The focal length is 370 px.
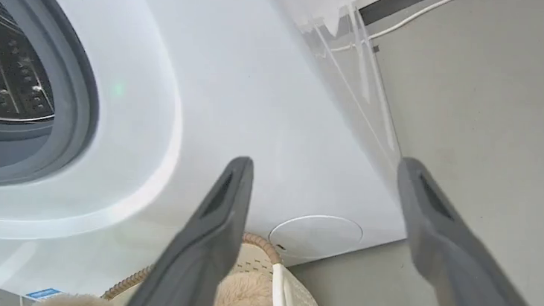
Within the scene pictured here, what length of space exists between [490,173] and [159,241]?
1.415ft

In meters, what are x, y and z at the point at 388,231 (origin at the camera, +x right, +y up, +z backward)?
(0.138, -0.094, -0.426)

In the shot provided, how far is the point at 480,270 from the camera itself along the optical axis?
2.74 inches

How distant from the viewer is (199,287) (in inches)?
2.83

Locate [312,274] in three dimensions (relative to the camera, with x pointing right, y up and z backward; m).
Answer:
(0.056, -0.169, -0.511)

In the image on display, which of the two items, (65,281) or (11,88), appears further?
(65,281)

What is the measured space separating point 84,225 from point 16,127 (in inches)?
5.55

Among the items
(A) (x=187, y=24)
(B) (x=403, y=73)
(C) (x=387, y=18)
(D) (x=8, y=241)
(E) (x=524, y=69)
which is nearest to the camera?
(A) (x=187, y=24)

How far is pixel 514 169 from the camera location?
0.447m

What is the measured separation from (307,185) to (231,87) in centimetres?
13.4

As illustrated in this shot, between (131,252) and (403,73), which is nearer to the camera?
(131,252)

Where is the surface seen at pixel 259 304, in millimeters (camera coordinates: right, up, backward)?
(-15, -183, -448)

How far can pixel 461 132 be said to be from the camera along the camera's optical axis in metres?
0.520

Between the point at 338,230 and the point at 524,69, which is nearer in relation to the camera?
the point at 338,230

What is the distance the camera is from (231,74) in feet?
0.842

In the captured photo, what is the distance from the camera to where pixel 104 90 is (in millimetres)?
303

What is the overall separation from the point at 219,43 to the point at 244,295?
0.330m

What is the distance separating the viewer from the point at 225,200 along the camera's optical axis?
93mm

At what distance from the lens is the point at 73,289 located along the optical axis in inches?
22.86

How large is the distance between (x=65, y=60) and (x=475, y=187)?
1.552ft

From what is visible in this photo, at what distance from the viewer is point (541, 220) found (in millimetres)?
397

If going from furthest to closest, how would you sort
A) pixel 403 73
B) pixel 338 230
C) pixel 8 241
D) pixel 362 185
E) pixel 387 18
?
pixel 387 18, pixel 403 73, pixel 8 241, pixel 338 230, pixel 362 185

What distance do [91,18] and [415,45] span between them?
589mm
